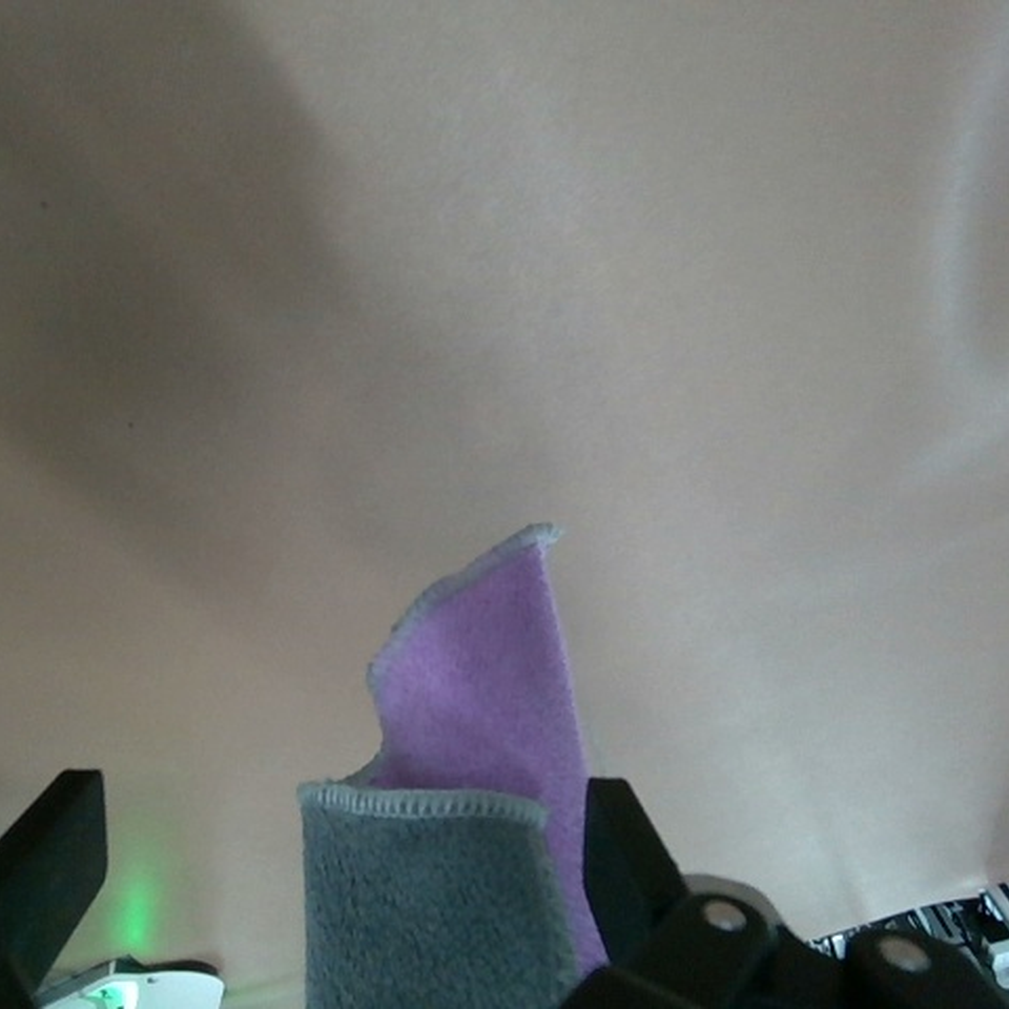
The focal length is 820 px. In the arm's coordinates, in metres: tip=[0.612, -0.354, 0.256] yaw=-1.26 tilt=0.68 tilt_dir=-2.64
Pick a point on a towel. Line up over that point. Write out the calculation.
Towel: pixel (444, 862)
Going straight down, the gripper lands at: (274, 258)
Gap right in the image ≈ 0.020 m
Gap up in the image ≈ -0.016 m
Image right, in the arm's axes = (cos(yaw), sin(yaw)) = (cos(-1.26), sin(-1.26)) = (0.306, -0.952)
Image up, in the arm's axes = (-sin(yaw), cos(yaw)) = (0.952, 0.306)
Move = gap right · image right + gap up · image up = 0.020 · (0.306, -0.952) + (-0.016) · (0.952, 0.306) = (-0.009, -0.024) m
Goal = tip + move = (0.612, -0.354) + (-0.009, -0.024) = (0.603, -0.378) m
Length of the move = √((-0.009)² + (-0.024)²) = 0.026 m
Lined up to begin with (within 0.02 m)? 0.026 ≥ 0.02, so no
